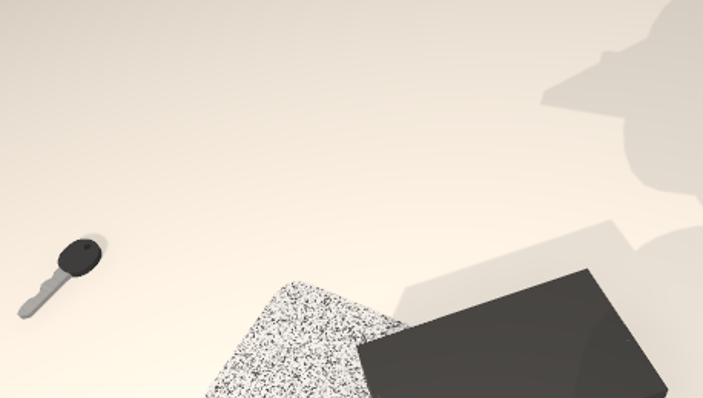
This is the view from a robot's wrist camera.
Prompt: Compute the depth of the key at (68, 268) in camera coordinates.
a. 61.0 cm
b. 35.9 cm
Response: b

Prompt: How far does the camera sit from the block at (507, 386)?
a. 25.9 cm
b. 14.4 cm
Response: a

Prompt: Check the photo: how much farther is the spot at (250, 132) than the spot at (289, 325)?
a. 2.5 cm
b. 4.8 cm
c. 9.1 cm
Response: c

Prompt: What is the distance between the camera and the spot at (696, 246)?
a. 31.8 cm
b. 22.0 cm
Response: a

